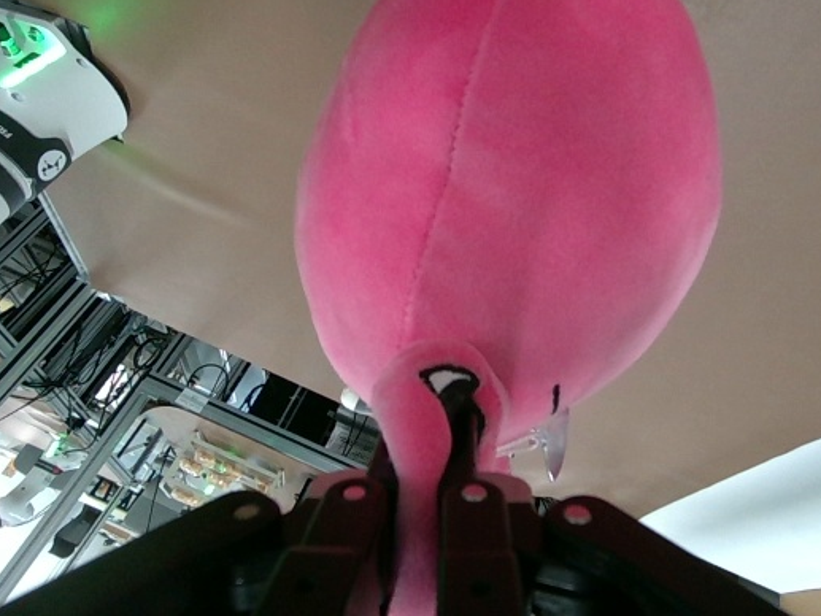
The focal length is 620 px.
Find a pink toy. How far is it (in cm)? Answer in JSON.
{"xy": [512, 188], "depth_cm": 14.8}
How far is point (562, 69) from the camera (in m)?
0.153
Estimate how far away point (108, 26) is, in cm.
65.8
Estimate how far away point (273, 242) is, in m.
0.886
